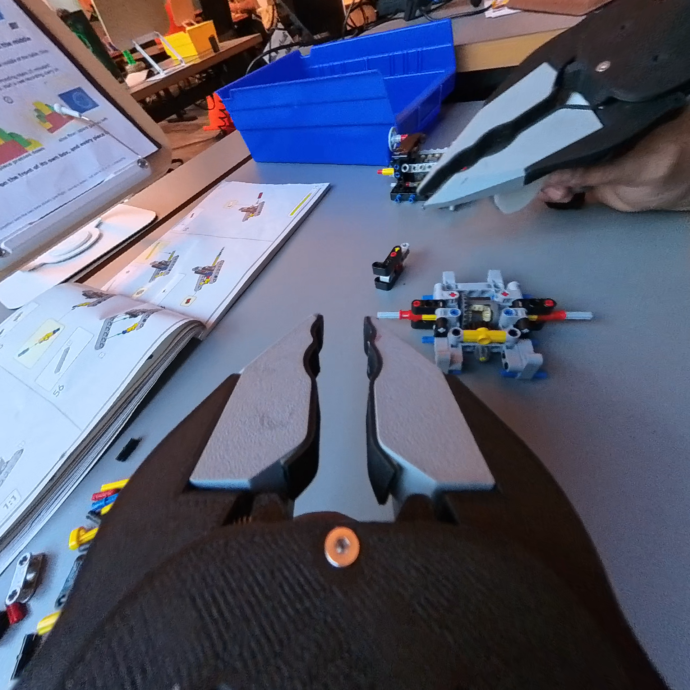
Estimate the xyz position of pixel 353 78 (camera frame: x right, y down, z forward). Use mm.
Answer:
(9, -300, 326)

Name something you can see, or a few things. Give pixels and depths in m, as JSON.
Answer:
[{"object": "open manual", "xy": [209, 268], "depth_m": 0.317}, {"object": "grey table", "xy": [560, 467], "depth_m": 0.148}, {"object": "grey axle build", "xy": [481, 328], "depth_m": 0.178}, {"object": "blue bin", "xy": [336, 112], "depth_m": 0.367}]

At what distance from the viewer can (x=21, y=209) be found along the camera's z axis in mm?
307

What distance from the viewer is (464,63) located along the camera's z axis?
0.44 meters

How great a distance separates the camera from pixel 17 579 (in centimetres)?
16.1

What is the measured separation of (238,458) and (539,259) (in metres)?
0.27

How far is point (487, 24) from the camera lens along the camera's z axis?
475mm

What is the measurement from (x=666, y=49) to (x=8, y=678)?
0.46 meters

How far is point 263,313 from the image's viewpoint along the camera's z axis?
0.27 m

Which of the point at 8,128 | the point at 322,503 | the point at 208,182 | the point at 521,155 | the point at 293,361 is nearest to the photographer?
the point at 293,361

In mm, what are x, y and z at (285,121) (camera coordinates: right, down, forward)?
(-86, -319, 414)

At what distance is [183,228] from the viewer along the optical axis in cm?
39.8

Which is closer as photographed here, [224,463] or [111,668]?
[111,668]

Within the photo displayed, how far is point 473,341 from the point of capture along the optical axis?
0.591 feet

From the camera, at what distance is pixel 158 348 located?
9.22 inches

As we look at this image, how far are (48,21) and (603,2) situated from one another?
2.309 feet

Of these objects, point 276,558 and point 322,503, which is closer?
point 276,558

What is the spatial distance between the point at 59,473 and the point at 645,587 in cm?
32.4
